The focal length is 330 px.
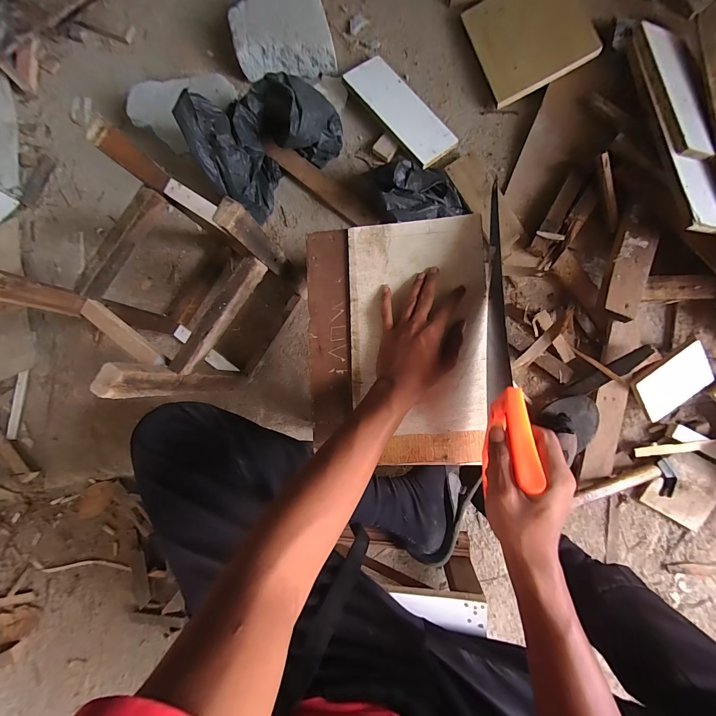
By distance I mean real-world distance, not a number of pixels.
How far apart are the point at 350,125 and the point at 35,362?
0.87m

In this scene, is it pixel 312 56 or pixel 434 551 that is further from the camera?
pixel 312 56

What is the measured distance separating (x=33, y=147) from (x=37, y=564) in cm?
95.9

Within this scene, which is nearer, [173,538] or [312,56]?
[173,538]

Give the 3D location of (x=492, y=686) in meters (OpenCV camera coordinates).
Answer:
(0.147, 0.359, 0.357)

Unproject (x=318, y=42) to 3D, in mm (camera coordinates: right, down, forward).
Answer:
(-82, -647, 669)

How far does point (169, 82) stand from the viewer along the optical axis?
71.9 cm

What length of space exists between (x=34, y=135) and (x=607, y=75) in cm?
126.6

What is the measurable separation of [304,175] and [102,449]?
0.73 meters

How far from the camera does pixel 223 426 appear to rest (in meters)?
0.48

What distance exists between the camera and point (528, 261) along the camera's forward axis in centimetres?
65.2

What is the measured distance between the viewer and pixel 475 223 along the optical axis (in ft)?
1.48

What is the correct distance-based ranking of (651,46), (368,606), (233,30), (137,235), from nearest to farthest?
(368,606) < (137,235) < (651,46) < (233,30)

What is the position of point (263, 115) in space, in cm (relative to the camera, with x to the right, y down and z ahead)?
(-18.1, -46.2, 62.1)

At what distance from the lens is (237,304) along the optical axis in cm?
46.1

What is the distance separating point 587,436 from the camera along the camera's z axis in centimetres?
61.3

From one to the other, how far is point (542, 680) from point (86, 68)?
135.5 cm

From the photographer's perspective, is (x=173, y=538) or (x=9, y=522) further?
(x=9, y=522)

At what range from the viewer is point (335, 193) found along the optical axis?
27.73 inches

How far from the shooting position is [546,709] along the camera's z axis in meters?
0.28

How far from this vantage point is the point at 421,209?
2.062 feet

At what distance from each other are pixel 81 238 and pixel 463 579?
1.02m

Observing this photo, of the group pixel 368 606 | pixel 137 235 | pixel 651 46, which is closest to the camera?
pixel 368 606
